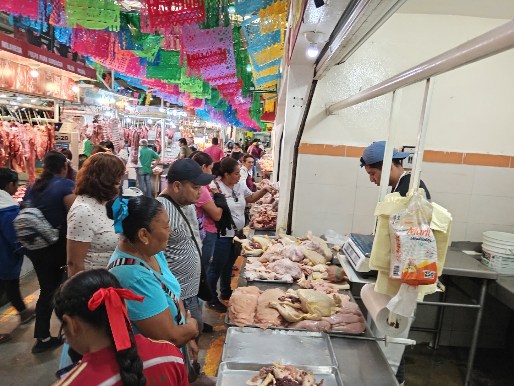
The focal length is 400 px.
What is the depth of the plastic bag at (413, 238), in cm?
128.0
